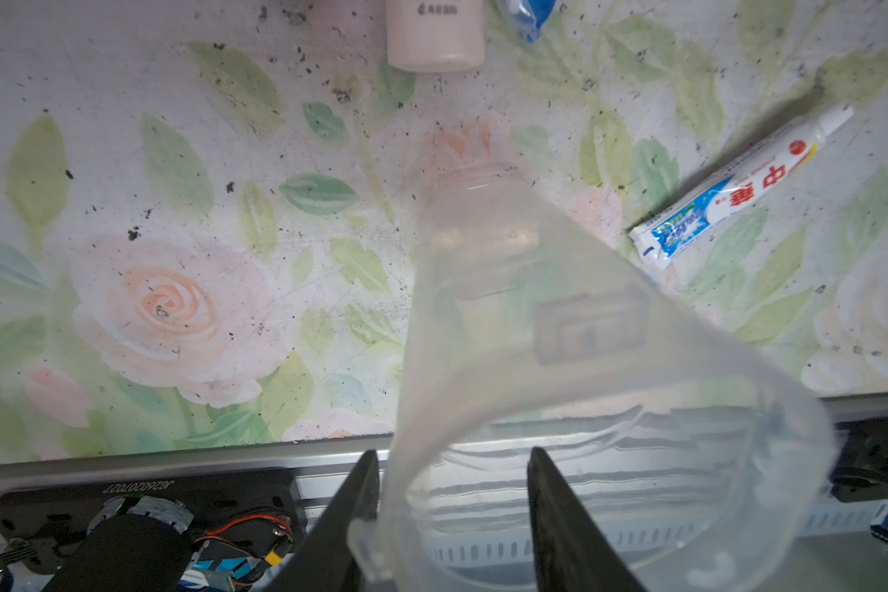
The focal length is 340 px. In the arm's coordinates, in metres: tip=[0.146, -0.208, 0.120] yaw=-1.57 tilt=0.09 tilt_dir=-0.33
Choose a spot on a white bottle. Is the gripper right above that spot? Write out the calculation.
White bottle: at (435, 12)
Going straight down, the gripper lands at: (451, 297)
Gap right in the picture ≈ -0.005 m
Gap up in the picture ≈ 0.120 m
Picture right, in the arm's axes = (cos(yaw), sin(yaw)) = (cos(-1.57), sin(-1.57)) = (0.001, -1.000)
Picture up, in the arm's axes = (-sin(yaw), cos(yaw)) = (1.000, 0.001)
Move = gap right · picture right + gap up · picture up = -0.005 · (0.001, -1.000) + 0.120 · (1.000, 0.001) = (0.120, 0.005) m
Target = tip + move = (0.146, -0.208) + (0.120, 0.005) = (0.266, -0.203) m
Length of the move = √(0.120² + 0.005²) = 0.120 m
Lined up (within 0.02 m)? 0.120 ≥ 0.02, so no
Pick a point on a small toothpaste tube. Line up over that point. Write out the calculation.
Small toothpaste tube: at (750, 176)
Going straight down, the gripper lands at: (451, 297)
Gap right in the picture ≈ 0.145 m
Gap up in the picture ≈ 0.063 m
Picture right, in the arm's axes = (cos(yaw), sin(yaw)) = (cos(-1.57), sin(-1.57)) = (0.001, -1.000)
Picture up, in the arm's axes = (-sin(yaw), cos(yaw)) = (1.000, 0.001)
Move = gap right · picture right + gap up · picture up = 0.145 · (0.001, -1.000) + 0.063 · (1.000, 0.001) = (0.063, -0.145) m
Target = tip + move = (0.146, -0.208) + (0.063, -0.145) = (0.209, -0.353) m
Length of the move = √(0.063² + (-0.145)²) = 0.158 m
Lined up before moving (within 0.02 m)? 0.158 ≥ 0.02, so no
